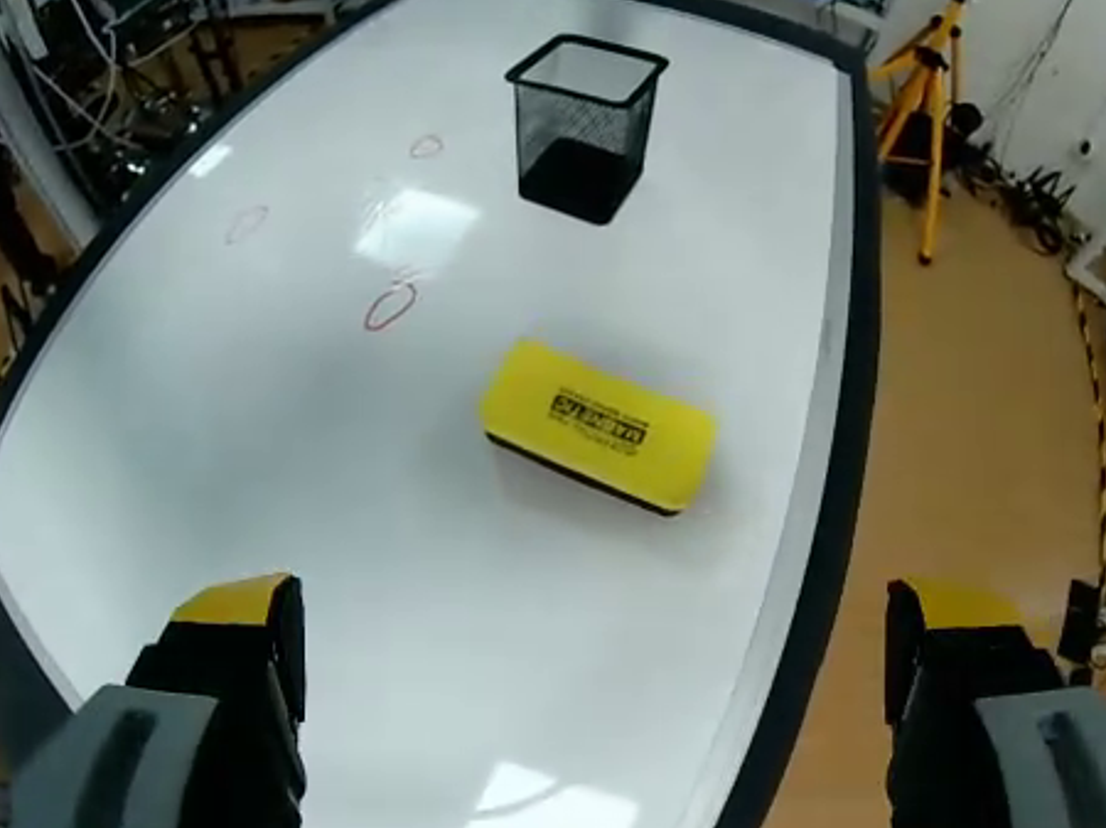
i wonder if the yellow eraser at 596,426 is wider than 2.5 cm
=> Yes.
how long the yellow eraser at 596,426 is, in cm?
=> It's 10.8 cm long.
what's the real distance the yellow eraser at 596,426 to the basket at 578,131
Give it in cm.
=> It's about 17.0 cm.
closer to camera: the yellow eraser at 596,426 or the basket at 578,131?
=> Looks like the yellow eraser.
